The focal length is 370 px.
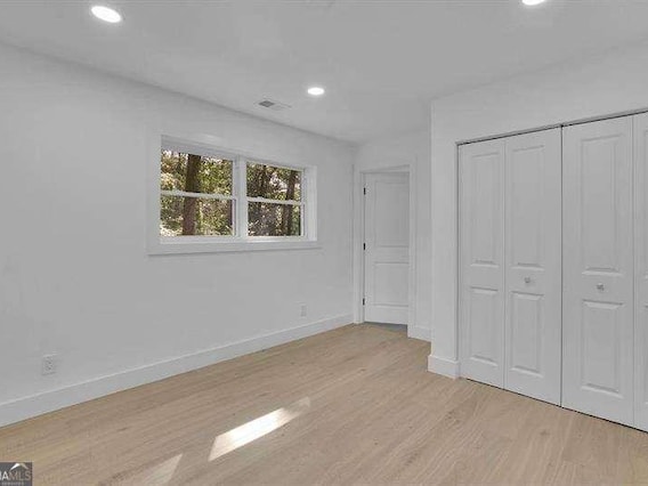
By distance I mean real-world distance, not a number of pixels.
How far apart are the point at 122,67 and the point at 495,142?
2928 millimetres

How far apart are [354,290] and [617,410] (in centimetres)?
306

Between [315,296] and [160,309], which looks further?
[315,296]

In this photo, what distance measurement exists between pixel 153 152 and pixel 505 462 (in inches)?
130

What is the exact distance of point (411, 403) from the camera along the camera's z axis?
8.83 ft

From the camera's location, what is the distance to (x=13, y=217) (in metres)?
2.42

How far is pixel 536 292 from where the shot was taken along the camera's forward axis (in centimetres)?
273

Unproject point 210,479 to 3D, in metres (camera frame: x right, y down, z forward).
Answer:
(-0.58, 1.20, 1.86)

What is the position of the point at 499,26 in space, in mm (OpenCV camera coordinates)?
(1034, -1277, 2154)

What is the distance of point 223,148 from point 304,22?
169cm

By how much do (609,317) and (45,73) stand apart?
418 centimetres

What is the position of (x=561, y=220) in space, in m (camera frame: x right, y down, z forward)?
(1.70, -0.16, 2.61)

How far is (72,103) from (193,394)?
234 centimetres

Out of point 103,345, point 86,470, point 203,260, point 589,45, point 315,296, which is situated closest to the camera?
point 86,470

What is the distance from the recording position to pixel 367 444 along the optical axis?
2.17 metres

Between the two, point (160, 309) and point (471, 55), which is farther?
point (160, 309)

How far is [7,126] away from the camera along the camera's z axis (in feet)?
7.86

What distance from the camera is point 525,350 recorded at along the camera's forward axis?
2.79 metres

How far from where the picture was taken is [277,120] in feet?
12.8

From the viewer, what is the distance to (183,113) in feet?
10.6

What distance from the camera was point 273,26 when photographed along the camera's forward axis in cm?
218

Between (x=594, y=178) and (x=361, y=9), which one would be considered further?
(x=594, y=178)

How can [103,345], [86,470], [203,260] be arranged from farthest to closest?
[203,260] > [103,345] > [86,470]
